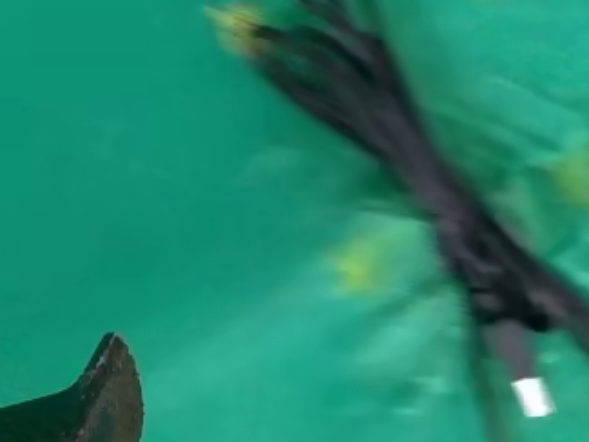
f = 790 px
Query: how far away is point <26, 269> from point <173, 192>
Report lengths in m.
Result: 0.039 meters
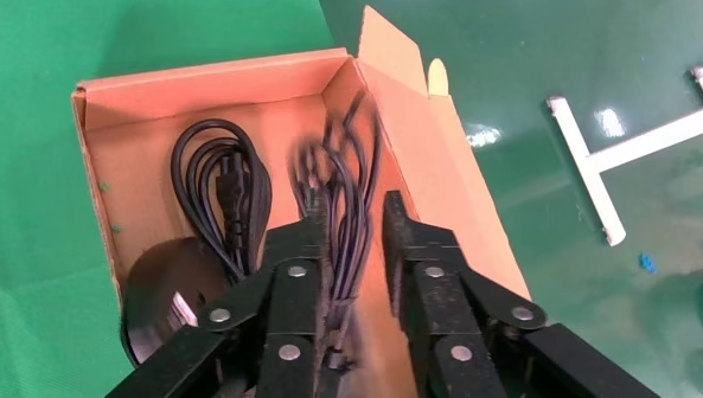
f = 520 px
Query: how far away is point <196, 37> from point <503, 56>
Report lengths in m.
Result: 1.033 meters
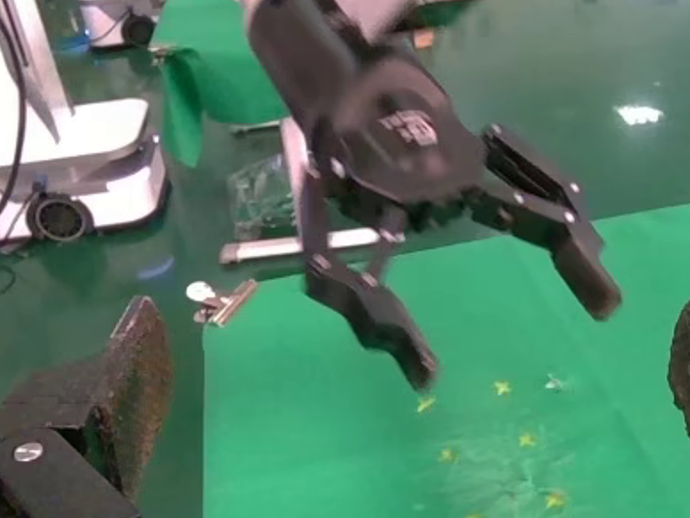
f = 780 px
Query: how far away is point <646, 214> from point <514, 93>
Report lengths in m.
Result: 0.386 meters
